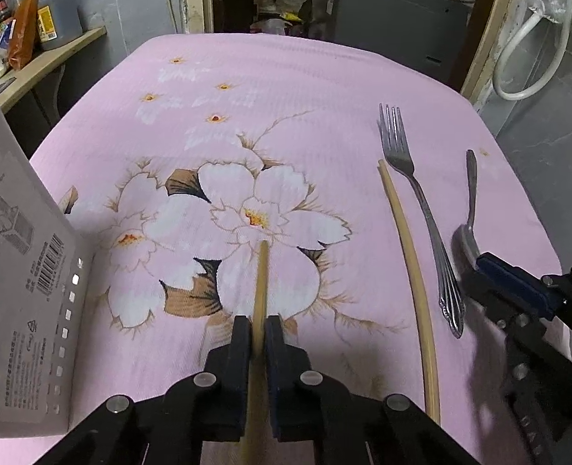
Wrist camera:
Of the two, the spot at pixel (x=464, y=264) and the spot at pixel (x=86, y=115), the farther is the spot at pixel (x=86, y=115).
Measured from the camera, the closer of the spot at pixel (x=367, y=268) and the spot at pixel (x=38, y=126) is the spot at pixel (x=367, y=268).
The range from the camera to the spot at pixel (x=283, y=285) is 135 mm.
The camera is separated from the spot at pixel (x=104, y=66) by 520 mm.
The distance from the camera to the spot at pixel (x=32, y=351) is 68 mm.
